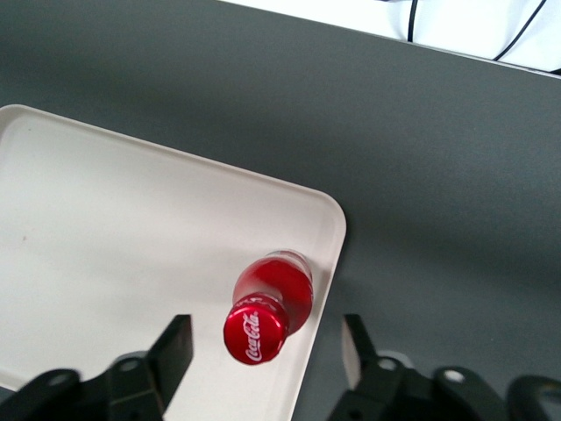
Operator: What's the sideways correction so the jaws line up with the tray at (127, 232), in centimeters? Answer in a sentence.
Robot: Compared with the fingertips, the tray at (127, 232) sits off to the side by 14.8 cm to the left.
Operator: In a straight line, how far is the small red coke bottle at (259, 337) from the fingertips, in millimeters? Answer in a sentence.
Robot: Right now, the small red coke bottle at (259, 337) is 8 mm from the gripper tips.
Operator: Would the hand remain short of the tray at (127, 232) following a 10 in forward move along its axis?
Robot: no
